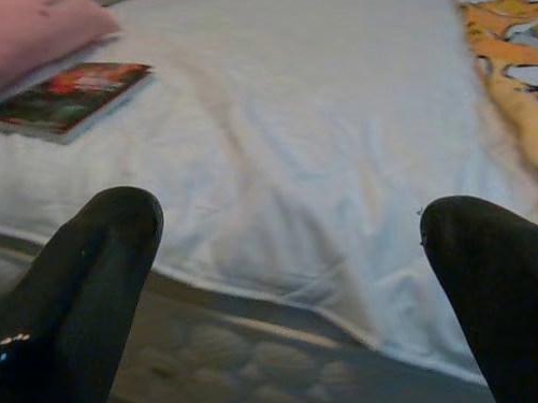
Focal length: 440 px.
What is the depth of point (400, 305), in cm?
35.2
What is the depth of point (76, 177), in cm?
47.9
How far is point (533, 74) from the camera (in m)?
0.595
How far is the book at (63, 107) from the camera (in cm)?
62.2
